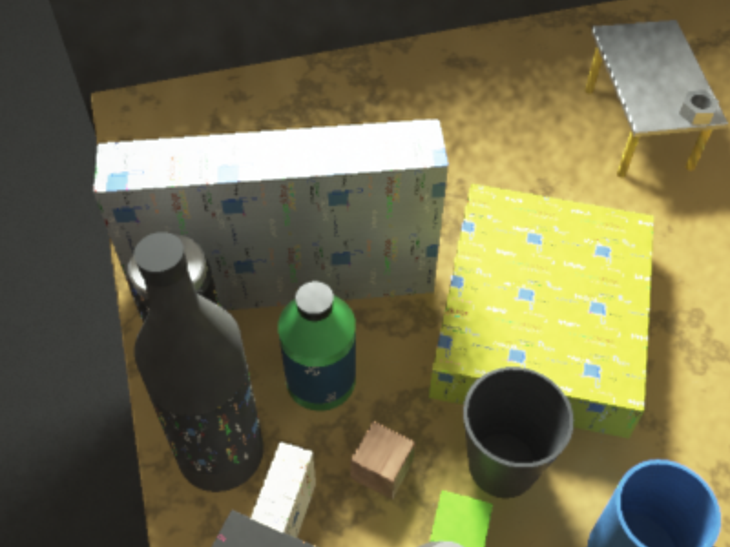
1. For this image, determine the depth of the cup located at (513, 429).
[A] 808 mm
[B] 522 mm
[A]
2. What's the 3D distance pixel (612, 533) to the cup located at (513, 429)?
[A] 145 mm
[B] 256 mm
[C] 46 mm
[D] 82 mm
[A]
3. Which one is farther, camera-wise: the cube located at (462, 522) or pixel (615, 268)?
[A] the cube located at (462, 522)
[B] pixel (615, 268)
[B]
4. Report the point-to-point distance between the mug located at (665, 526) and pixel (654, 183).
[A] 388 mm
[B] 181 mm
[A]
